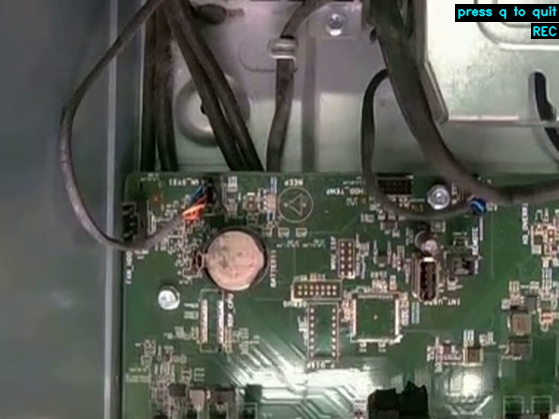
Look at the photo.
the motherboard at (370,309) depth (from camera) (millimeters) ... 205
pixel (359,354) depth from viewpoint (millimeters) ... 206
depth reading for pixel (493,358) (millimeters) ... 201
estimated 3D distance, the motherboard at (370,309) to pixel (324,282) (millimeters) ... 18
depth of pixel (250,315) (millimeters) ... 209
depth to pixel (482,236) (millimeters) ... 200
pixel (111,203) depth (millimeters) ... 204
